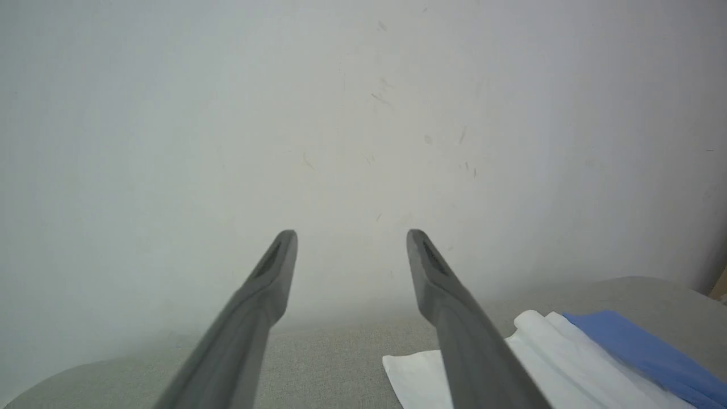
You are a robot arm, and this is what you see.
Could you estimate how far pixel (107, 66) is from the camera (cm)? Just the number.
33.9
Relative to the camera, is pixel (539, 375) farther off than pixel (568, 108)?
no
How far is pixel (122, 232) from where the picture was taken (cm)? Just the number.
42.5
